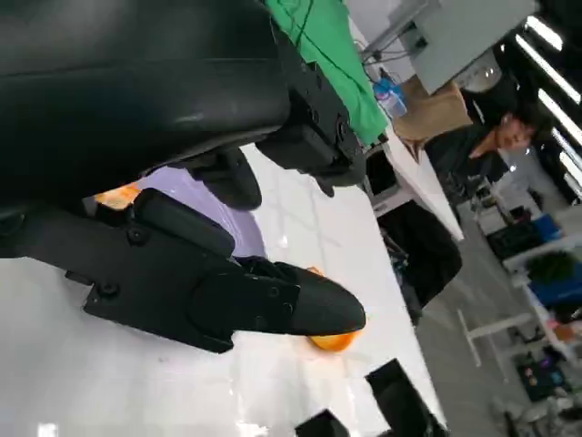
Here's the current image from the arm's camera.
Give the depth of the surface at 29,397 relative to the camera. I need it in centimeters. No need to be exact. Roughly 19 centimeters.
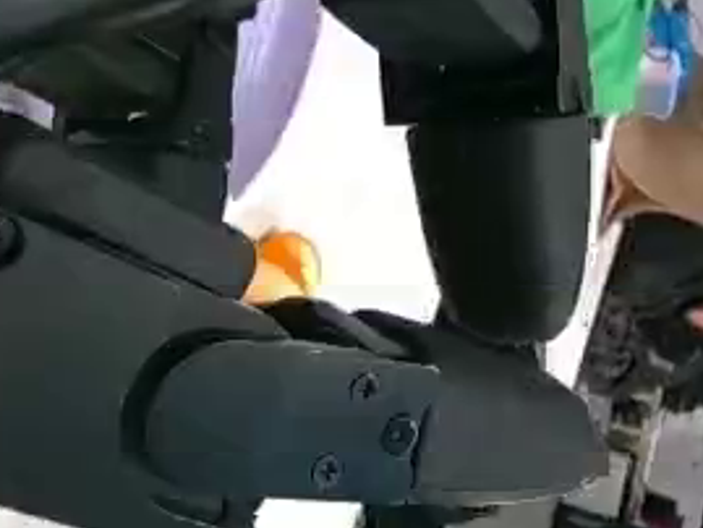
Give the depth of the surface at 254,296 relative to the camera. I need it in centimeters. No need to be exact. Roughly 47 centimeters.
